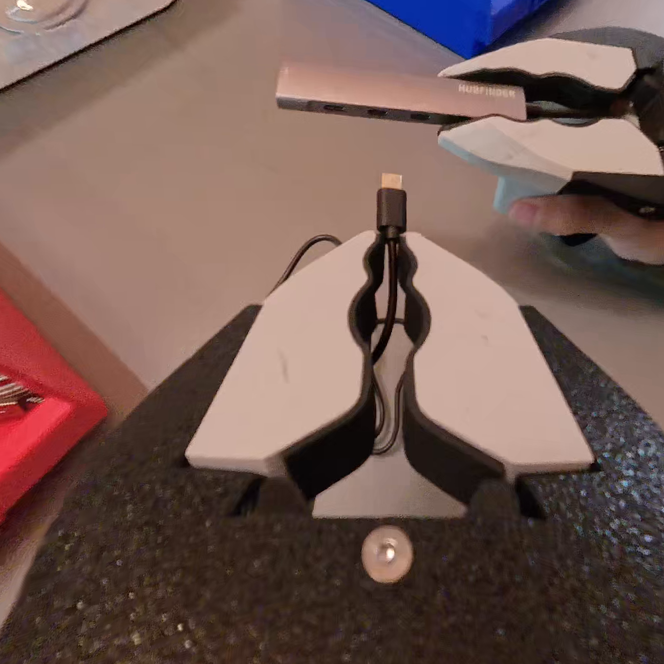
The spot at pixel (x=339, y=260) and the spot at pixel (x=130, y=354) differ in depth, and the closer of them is the spot at pixel (x=339, y=260).
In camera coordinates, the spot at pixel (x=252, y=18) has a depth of 14.6 inches.
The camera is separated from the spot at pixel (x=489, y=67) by 6.0 inches.
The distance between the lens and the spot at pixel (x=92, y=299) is 11.9 inches.
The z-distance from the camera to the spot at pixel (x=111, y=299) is 11.8 inches.
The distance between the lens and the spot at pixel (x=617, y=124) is 5.8 inches.
